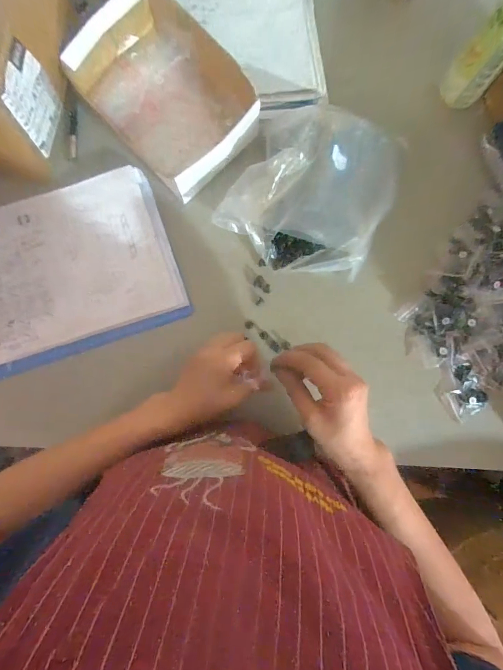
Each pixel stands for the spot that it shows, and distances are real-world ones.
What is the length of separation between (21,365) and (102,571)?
363 mm

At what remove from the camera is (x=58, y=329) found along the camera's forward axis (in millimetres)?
449

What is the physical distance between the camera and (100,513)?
0.223 meters

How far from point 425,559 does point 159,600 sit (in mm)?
288

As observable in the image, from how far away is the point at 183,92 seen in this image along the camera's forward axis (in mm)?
492

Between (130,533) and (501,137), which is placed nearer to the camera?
(130,533)

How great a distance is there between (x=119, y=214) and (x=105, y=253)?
6.0 cm

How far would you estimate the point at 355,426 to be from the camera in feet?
1.109

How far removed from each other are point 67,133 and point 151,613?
598mm

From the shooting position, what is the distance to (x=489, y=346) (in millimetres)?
493

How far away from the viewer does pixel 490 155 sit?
569 mm

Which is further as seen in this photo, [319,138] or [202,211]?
[202,211]

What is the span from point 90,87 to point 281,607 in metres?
0.633

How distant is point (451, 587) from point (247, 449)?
0.253m

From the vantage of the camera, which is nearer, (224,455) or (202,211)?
(224,455)

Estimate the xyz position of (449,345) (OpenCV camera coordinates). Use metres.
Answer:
(0.282, 0.018, 0.498)

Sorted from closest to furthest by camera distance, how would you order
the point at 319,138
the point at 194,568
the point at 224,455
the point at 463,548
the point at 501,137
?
the point at 194,568
the point at 224,455
the point at 319,138
the point at 463,548
the point at 501,137

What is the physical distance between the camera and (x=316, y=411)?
0.340 metres

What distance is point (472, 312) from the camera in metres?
0.498

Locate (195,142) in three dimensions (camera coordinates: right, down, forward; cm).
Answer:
(-8.0, -26.7, 49.6)

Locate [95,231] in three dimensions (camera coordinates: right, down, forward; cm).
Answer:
(-22.1, -14.4, 48.2)

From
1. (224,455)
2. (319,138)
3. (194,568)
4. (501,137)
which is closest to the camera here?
(194,568)

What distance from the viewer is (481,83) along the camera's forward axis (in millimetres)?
547
